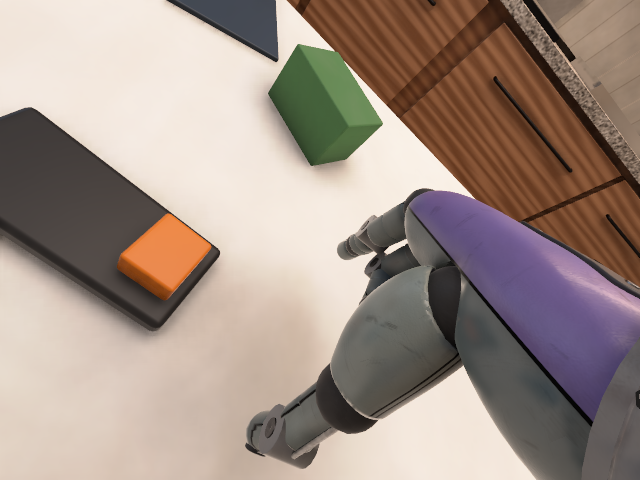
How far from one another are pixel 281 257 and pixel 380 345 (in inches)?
6.58

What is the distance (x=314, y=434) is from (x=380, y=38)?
1727 millimetres

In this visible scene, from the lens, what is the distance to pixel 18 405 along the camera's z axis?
0.131m

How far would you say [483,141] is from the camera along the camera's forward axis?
1611 millimetres

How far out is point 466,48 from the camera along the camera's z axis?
4.639 ft

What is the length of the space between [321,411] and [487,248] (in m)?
0.069

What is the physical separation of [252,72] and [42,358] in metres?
0.293

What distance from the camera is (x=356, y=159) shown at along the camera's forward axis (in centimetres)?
36.4

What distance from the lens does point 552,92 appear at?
137.7cm

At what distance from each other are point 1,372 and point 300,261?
0.173m

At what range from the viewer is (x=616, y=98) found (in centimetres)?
175.3

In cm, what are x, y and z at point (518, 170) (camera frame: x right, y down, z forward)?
(104.6, -36.6, 164.5)

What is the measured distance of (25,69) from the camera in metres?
0.190

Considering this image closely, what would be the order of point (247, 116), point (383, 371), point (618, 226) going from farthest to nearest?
point (618, 226) > point (247, 116) > point (383, 371)

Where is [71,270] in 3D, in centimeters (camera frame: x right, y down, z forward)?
(-11.9, 1.5, 15.0)

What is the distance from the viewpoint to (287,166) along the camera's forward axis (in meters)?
0.290

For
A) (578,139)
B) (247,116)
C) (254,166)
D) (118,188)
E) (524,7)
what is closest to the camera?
(118,188)

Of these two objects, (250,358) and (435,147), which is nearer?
(250,358)

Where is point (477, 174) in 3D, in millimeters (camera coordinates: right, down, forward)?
(876, -364, 1735)

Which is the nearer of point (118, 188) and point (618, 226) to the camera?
point (118, 188)

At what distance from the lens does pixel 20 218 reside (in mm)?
146

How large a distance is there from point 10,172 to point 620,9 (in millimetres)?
2393

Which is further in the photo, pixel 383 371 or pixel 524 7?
pixel 524 7
